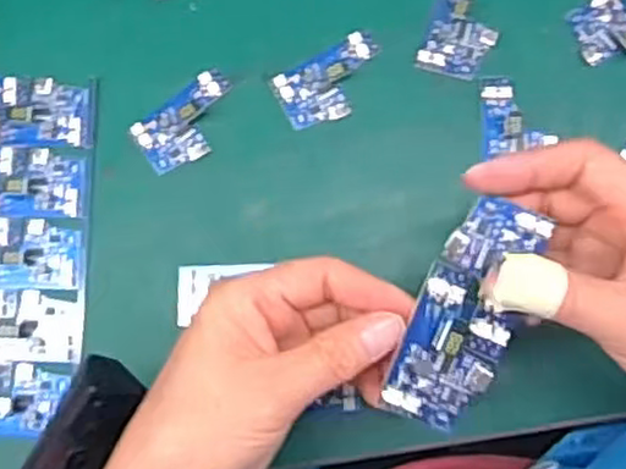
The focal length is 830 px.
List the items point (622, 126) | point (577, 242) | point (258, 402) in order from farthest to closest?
point (622, 126)
point (577, 242)
point (258, 402)

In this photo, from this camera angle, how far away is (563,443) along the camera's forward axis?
0.547 metres

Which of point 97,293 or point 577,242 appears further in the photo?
point 97,293

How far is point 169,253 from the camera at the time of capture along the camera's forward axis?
1.455ft

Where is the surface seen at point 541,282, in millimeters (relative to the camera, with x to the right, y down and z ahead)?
(82, 17, 302)

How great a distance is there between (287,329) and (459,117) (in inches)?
6.55

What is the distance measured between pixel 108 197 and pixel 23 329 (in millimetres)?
83

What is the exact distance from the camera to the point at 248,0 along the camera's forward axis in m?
0.452

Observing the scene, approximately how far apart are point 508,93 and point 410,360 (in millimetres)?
175

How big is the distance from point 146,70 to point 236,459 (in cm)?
23.4

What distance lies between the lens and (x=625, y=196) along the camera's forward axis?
304mm

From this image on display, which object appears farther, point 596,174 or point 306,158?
point 306,158

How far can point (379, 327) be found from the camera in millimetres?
320

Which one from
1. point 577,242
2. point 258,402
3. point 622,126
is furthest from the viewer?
point 622,126

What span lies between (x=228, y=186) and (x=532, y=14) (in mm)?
184

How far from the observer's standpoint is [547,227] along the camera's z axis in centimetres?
32.4

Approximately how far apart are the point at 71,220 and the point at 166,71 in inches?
3.75

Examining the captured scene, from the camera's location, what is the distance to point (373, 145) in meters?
0.439

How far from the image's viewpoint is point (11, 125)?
45.0cm

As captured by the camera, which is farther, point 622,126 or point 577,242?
point 622,126

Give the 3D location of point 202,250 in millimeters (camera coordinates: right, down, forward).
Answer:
(-59, 9, 444)

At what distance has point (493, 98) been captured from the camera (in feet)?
1.420

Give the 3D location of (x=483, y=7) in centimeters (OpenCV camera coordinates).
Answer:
(9.0, -12.0, 44.2)
